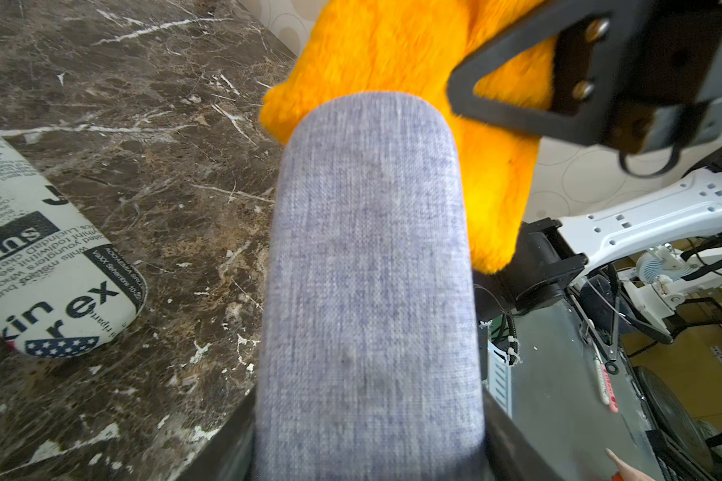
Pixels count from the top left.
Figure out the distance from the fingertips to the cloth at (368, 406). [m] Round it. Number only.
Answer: 0.03
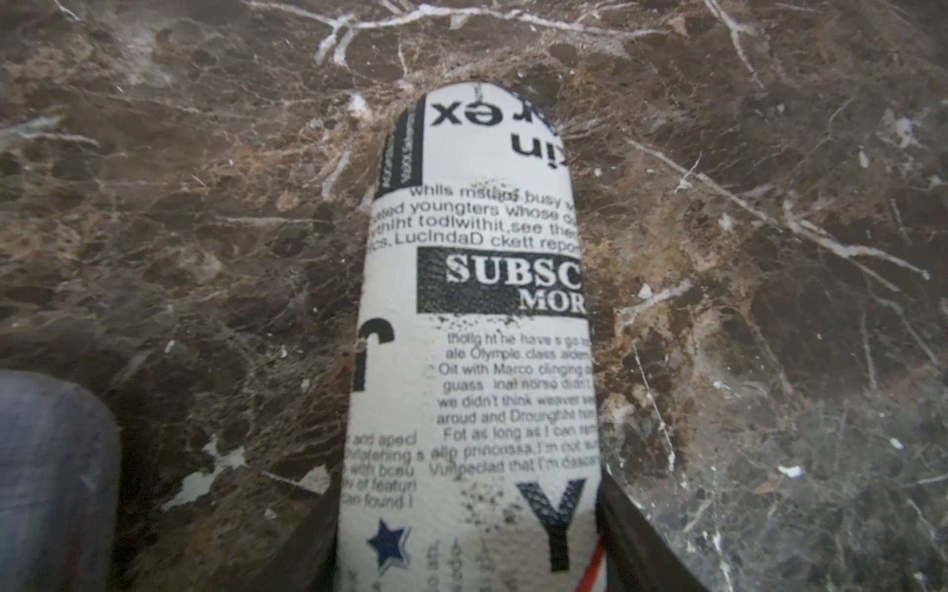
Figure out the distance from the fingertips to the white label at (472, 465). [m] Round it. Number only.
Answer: 0.03
